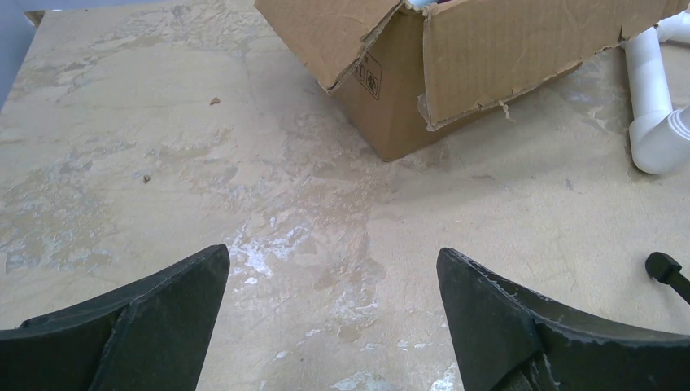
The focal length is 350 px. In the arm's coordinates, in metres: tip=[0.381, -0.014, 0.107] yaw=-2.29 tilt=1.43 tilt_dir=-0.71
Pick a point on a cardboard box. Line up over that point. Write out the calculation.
Cardboard box: pixel (417, 64)
Spot straight below the gripper: (340, 317)
Gap right in the image: about 0.047 m
Gap up in the image: about 0.116 m
Image right, in the arm's axes = (cos(yaw), sin(yaw)) = (cos(-2.29), sin(-2.29)) = (-0.659, -0.752)
Image up, in the arm's axes = (-sin(yaw), cos(yaw)) = (0.752, -0.659)
Move = gap right * image right + gap up * image up = 0.047 * (-0.659, -0.752) + 0.116 * (0.752, -0.659) = (0.056, -0.112) m
Goal = tip + move = (0.381, -0.014) + (0.056, -0.112) = (0.437, -0.126) m
Distance to move = sqrt(0.056^2 + (-0.112)^2) = 0.125 m
Already lined up (within 0.02 m)? 0.125 >= 0.02, so no
